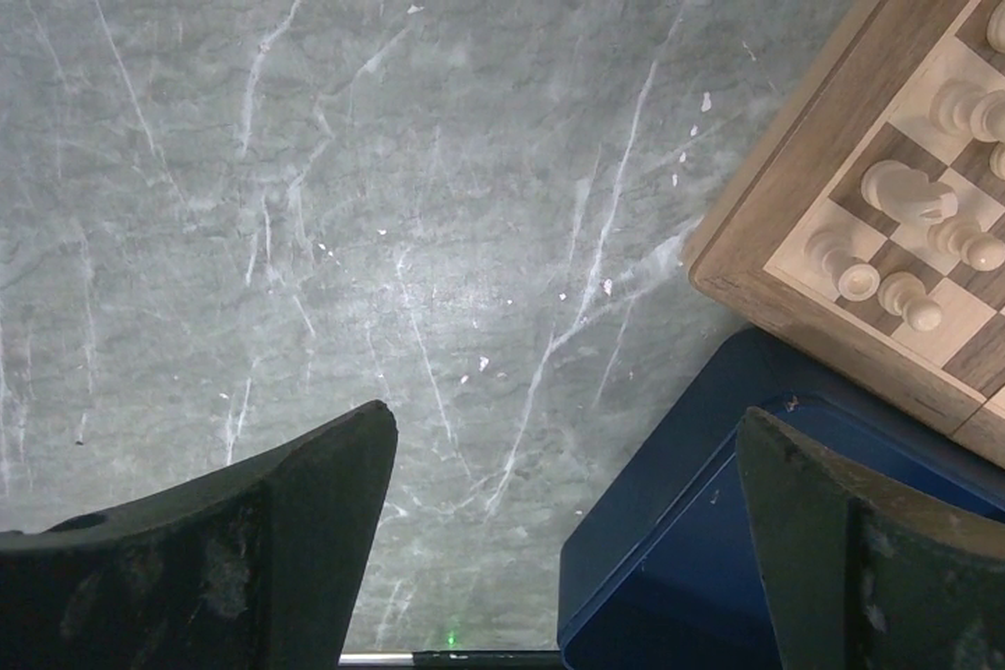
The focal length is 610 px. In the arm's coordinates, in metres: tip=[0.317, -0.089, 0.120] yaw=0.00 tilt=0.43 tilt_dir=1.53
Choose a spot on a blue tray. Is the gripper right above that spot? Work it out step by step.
Blue tray: pixel (669, 559)
Where the gripper would land: (571, 257)
Error right in the picture ≈ 0.054 m
Error up in the picture ≈ -0.179 m
Picture right, in the arm's axes = (cos(yaw), sin(yaw)) = (cos(0.00), sin(0.00)) = (1.000, 0.000)
Picture up, in the arm's axes = (-sin(yaw), cos(yaw)) = (0.000, 1.000)
Move = error right × picture right + error up × picture up = 0.054 × (1.000, 0.000) + (-0.179) × (0.000, 1.000) = (0.054, -0.179) m
Goal = tip + move = (0.317, -0.089) + (0.054, -0.179) = (0.371, -0.268) m
Distance to move = √(0.054² + (-0.179)²) = 0.187 m
Lined up (within 0.02 m)? 0.187 ≥ 0.02, so no
